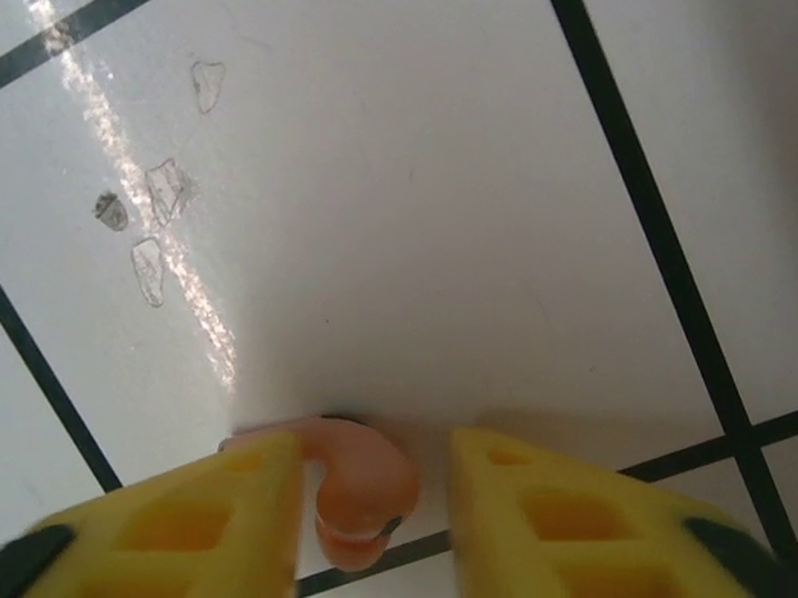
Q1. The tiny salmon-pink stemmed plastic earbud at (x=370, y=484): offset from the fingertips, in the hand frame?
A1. 0.0cm to the left; 0.3cm down; 0.2cm back

